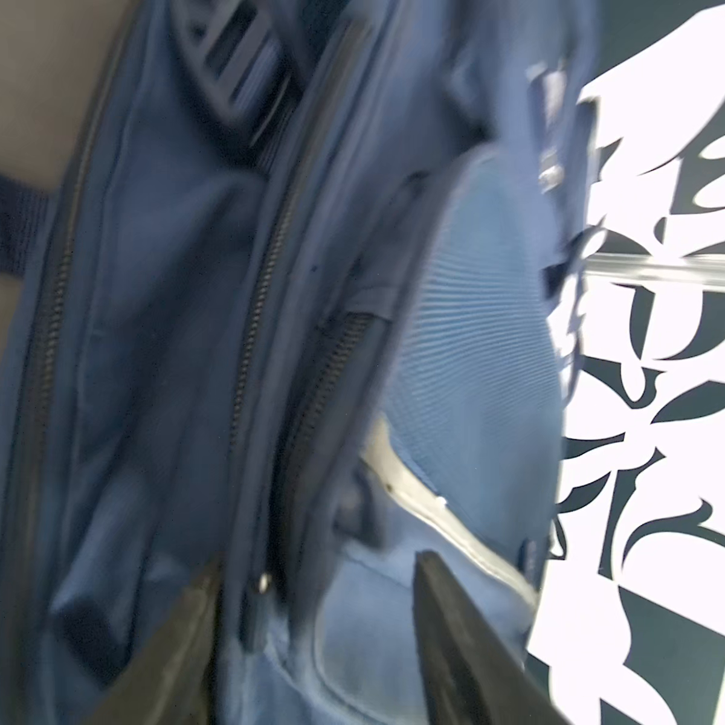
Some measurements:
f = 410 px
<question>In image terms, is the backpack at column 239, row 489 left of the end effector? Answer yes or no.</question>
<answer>Yes</answer>
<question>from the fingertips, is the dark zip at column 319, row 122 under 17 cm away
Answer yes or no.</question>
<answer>Yes</answer>
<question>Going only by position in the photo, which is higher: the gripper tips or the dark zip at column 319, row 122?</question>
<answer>The dark zip at column 319, row 122</answer>
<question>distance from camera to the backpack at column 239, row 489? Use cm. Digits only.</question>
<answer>8.4</answer>
